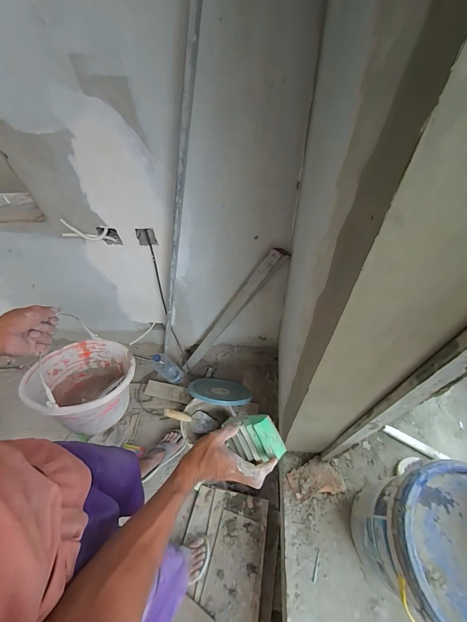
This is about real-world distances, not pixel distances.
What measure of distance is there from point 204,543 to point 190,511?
130mm

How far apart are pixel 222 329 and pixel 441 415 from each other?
861mm

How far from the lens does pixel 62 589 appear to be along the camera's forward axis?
29.3cm

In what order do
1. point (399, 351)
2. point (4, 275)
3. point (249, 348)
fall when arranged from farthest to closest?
point (249, 348)
point (4, 275)
point (399, 351)

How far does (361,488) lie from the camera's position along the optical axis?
0.814 m

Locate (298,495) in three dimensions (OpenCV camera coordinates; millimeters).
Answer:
(203, 578, 808)

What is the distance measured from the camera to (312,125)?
51.7 centimetres

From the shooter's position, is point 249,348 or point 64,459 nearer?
point 64,459

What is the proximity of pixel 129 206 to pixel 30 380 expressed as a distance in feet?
1.692

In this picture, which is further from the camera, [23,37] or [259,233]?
[259,233]

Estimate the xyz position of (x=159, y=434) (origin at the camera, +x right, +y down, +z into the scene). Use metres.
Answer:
(-0.350, 0.584, 1.221)

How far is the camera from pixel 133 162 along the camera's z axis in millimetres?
616

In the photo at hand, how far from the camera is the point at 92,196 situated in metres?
0.701

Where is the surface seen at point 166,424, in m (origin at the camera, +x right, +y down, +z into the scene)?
(-0.324, 0.549, 1.249)

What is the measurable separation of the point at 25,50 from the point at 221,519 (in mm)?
1409

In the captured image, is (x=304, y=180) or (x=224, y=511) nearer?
(x=304, y=180)

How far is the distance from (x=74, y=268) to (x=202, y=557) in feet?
3.712

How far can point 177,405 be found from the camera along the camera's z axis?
1.312 metres

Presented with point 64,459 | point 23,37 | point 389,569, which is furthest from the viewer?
point 389,569

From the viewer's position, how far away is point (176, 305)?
1.057m

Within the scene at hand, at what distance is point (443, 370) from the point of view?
32.1cm

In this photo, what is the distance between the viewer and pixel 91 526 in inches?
15.44

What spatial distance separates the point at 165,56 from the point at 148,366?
1316 mm
